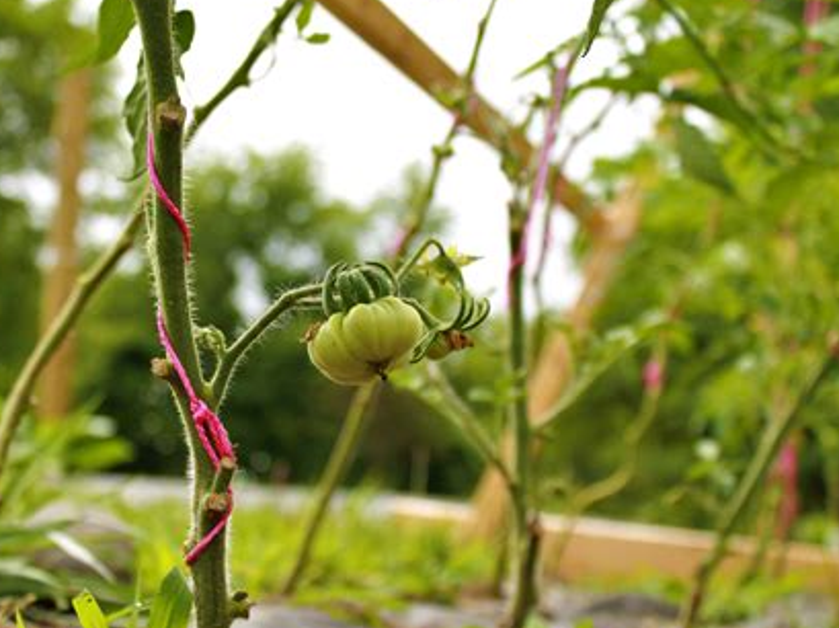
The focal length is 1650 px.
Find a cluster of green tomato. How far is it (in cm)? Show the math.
Pixel: (380, 327)
Opposite edges: (306, 333), (483, 319)
Span in pixels = √((483 − 306)² + (333 − 319)²) = 178 px
True span ≈ 6.8 cm
Distance = focal length × true span / span in pixels = 1650 × 6.8 / 178 = 63.0 cm
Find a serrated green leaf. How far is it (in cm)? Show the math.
Pixel: (700, 157)
Opposite edges: (673, 124), (729, 193)
Span in pixels = √((729 − 673)² + (193 − 124)²) = 89 px
True span ≈ 5.6 cm
Distance = focal length × true span / span in pixels = 1650 × 5.6 / 89 = 103.8 cm
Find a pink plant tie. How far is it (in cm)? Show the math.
Pixel: (197, 403)
Opposite edges: (148, 132), (218, 534)
Span in pixels = √((218 − 148)² + (534 − 132)²) = 408 px
True span ≈ 16.5 cm
Distance = focal length × true span / span in pixels = 1650 × 16.5 / 408 = 66.7 cm
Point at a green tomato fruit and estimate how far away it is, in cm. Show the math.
Pixel: (366, 341)
Opposite edges: (312, 362), (421, 321)
Span in pixels = √((421 − 312)² + (362 − 321)²) = 116 px
True span ≈ 4.5 cm
Distance = focal length × true span / span in pixels = 1650 × 4.5 / 116 = 64.0 cm
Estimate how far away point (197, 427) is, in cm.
66.7
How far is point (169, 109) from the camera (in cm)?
65.5
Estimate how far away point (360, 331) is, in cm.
62.9
